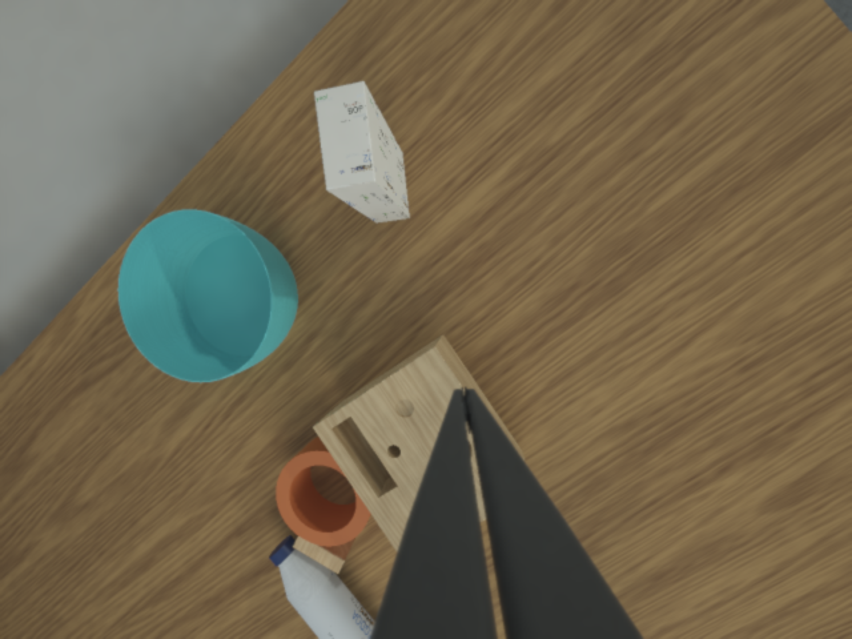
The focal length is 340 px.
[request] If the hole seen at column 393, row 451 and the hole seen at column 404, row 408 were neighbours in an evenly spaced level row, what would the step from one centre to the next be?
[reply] 1.7 in
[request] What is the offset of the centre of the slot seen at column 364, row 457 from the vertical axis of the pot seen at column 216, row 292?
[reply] 9.1 in
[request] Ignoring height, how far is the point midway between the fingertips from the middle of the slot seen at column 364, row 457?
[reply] 6.1 in
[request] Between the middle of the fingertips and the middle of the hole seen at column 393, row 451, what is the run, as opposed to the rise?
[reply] 5.2 in
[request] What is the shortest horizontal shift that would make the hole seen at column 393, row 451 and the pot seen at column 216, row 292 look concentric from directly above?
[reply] 9.8 in
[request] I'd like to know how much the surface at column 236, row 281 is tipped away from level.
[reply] 0 deg
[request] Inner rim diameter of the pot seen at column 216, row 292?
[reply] 6.6 in
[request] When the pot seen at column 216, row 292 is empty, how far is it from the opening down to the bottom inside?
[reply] 2.7 in
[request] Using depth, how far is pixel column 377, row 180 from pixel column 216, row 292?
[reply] 11.0 in
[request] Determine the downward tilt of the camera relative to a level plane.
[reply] 80 deg
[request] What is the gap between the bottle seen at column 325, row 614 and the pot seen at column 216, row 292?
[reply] 8.2 in
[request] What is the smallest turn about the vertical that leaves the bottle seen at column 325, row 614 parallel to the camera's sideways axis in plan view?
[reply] 50 deg
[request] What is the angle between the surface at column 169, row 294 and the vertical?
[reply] 16 deg
